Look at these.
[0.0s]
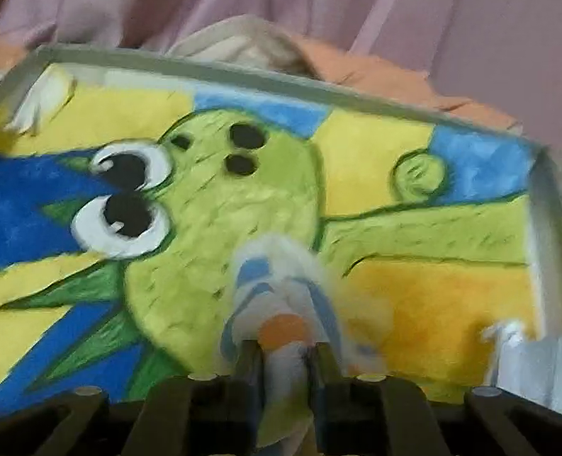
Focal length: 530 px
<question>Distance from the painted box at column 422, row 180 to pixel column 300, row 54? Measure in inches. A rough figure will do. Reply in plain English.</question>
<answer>My estimate is 5in.</answer>
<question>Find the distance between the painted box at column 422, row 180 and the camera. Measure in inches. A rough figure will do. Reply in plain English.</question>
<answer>Roughly 13in from the viewpoint.</answer>
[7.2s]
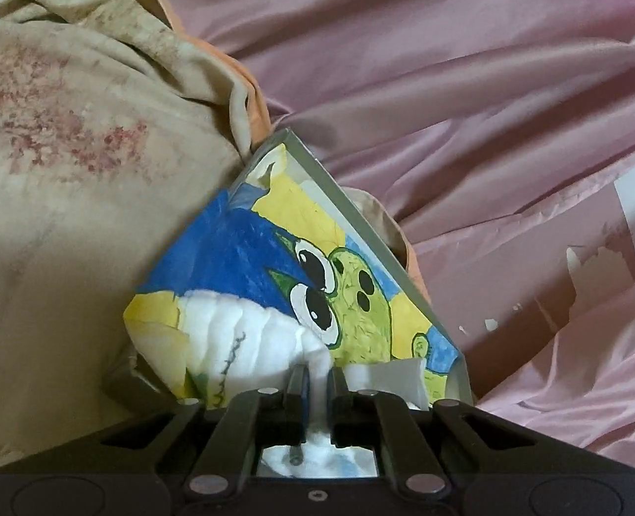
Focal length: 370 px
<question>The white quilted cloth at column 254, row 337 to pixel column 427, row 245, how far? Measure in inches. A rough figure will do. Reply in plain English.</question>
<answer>Around 15in.</answer>
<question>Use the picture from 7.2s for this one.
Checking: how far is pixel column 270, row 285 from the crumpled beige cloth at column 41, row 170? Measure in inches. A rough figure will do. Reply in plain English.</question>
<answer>About 6in, straight-line.</answer>
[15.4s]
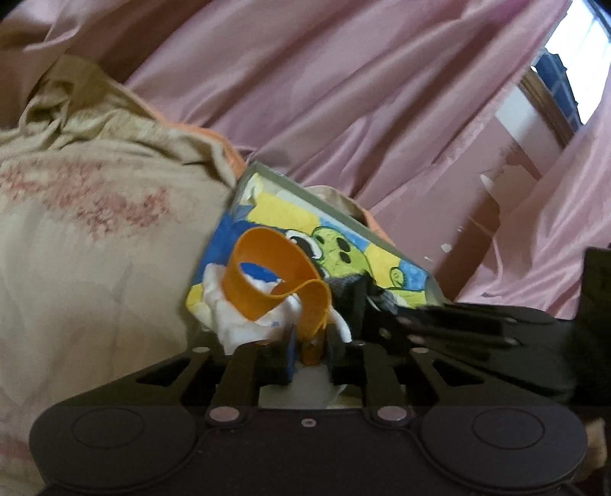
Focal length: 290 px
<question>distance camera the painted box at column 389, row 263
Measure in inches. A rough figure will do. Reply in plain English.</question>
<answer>That's 18in.</answer>
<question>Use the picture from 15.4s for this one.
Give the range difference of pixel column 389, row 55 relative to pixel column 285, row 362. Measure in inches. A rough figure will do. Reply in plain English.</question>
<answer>Looks like 8in.</answer>
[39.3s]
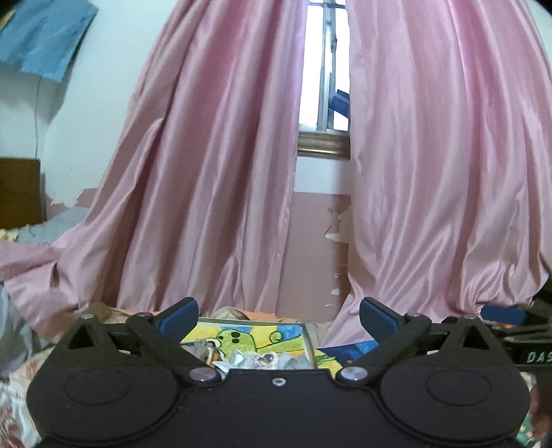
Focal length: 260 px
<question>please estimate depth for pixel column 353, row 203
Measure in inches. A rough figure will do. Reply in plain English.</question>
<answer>Somewhere near 27in.</answer>
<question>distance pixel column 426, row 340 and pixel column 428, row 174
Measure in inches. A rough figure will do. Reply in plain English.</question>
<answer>31in or so.</answer>
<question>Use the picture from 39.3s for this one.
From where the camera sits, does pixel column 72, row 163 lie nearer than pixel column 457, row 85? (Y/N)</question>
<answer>N</answer>
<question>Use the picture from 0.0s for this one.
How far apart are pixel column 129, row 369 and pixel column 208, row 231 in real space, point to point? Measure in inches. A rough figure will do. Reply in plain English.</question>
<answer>Best guess: 4in.</answer>
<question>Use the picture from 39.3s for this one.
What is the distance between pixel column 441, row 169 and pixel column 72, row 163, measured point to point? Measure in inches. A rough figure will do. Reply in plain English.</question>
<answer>About 62in, straight-line.</answer>
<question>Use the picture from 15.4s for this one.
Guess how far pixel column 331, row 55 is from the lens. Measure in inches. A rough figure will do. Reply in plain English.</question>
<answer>14in from the camera.</answer>
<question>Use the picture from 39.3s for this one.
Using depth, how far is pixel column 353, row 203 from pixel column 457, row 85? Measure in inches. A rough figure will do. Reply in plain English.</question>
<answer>~22in</answer>
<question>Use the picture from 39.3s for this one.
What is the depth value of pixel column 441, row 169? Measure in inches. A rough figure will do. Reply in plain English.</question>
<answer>Roughly 26in.</answer>
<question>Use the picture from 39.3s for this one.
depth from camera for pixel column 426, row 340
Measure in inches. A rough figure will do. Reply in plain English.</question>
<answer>It's 3in away.</answer>
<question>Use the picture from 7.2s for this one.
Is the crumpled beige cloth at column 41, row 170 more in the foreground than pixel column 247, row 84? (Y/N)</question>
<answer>Y</answer>
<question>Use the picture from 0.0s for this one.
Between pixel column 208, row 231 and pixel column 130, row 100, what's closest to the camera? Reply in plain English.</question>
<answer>It looks like pixel column 208, row 231 is nearer.</answer>
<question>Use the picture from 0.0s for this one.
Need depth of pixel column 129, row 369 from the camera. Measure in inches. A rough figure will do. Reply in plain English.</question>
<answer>The camera is 9in from pixel column 129, row 369.</answer>
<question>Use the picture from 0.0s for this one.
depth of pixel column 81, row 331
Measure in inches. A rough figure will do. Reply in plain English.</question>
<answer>About 10in.</answer>
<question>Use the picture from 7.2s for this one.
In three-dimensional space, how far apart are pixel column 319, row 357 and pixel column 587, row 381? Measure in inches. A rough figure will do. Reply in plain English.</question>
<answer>About 21in.</answer>
